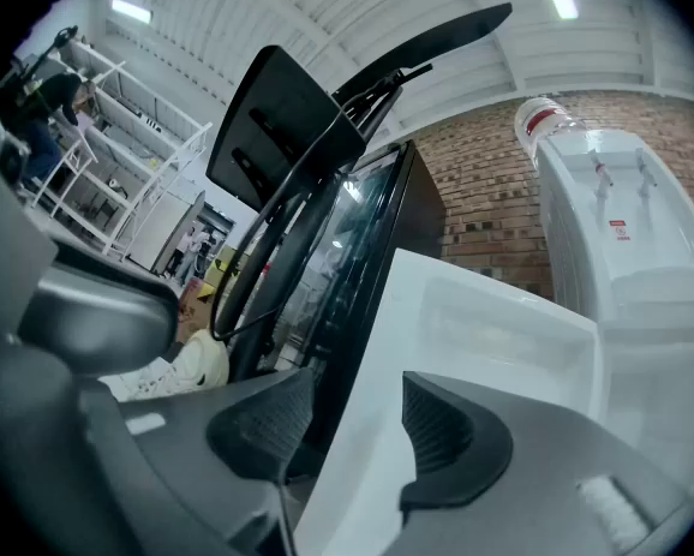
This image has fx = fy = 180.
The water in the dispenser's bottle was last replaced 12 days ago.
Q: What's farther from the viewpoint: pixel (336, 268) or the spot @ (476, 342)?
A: pixel (336, 268)
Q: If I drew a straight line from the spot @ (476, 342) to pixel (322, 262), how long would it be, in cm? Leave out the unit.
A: 36.4
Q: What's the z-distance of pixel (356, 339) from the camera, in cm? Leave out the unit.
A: 34.1
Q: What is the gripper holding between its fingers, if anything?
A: The gripper does not appear to be holding anything.
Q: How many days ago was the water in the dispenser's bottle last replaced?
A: It was last replaced 12 days ago.
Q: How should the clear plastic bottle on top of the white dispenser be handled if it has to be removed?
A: Keep a firm grip and lift it steadily upward, being ready to turn it upright so that any water left inside does not spill.
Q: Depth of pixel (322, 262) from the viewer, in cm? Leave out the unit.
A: 43.5
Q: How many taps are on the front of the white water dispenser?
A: Two taps
